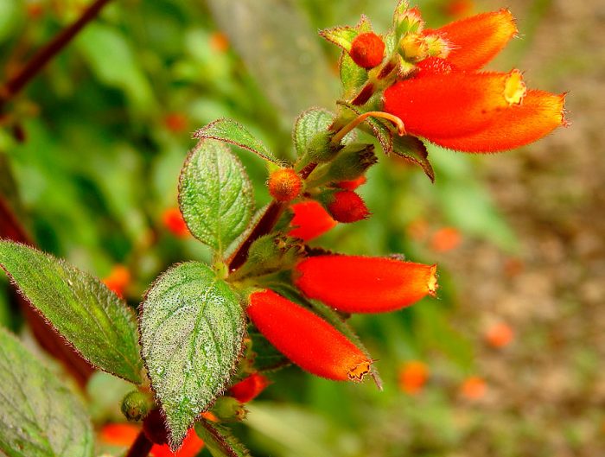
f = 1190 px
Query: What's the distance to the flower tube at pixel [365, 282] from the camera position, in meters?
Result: approx. 0.201 m
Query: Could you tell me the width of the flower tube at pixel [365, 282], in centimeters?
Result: approx. 0.9 cm
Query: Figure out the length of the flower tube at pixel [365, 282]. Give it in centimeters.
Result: approx. 2.4 cm
